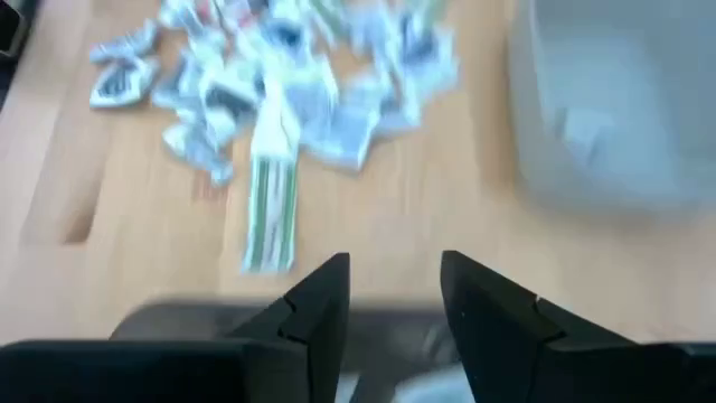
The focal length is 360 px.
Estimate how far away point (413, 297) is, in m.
0.242
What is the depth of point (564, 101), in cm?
29.5
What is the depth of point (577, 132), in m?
0.284
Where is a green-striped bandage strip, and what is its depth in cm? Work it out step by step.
Position in the image: (272, 200)
Edges: (267, 272), (277, 160)
Size in the image = sqrt((277 - 267)**2 + (272 - 160)**2) = 112 px
Actual size ~ 8.2 cm
Depth = focal length * actual size / size in the image = 360 * 8.2 / 112 = 26.4 cm
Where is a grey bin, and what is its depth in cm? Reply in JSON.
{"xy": [612, 57], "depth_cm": 31.0}
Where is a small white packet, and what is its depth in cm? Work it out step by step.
Position in the image: (120, 90)
Edges: (95, 84), (152, 81)
Size in the image = sqrt((152 - 95)**2 + (84 - 81)**2) = 57 px
Actual size ~ 4.6 cm
Depth = focal length * actual size / size in the image = 360 * 4.6 / 57 = 29.1 cm
